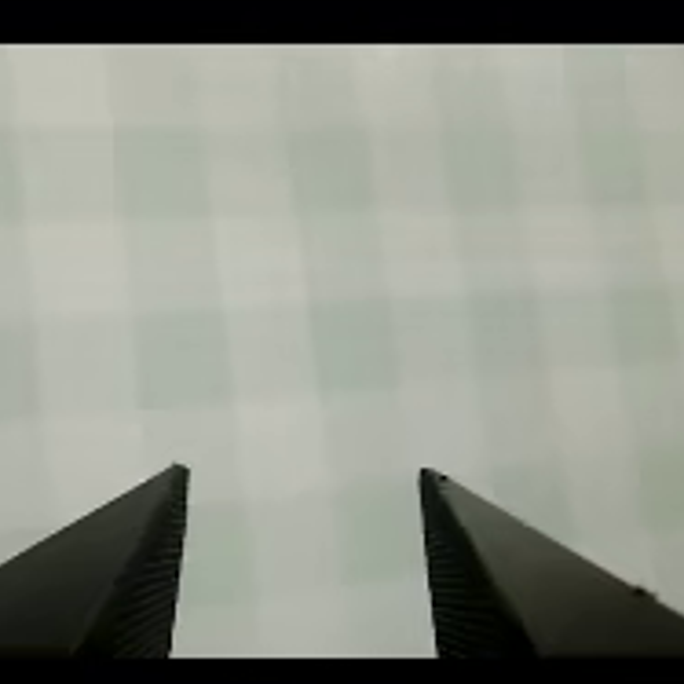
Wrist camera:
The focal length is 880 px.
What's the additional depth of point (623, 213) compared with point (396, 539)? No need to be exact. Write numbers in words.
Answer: Three inches.
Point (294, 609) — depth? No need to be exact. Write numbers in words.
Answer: Fourteen inches.
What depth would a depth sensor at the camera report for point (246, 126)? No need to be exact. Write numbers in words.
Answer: Sixteen inches.
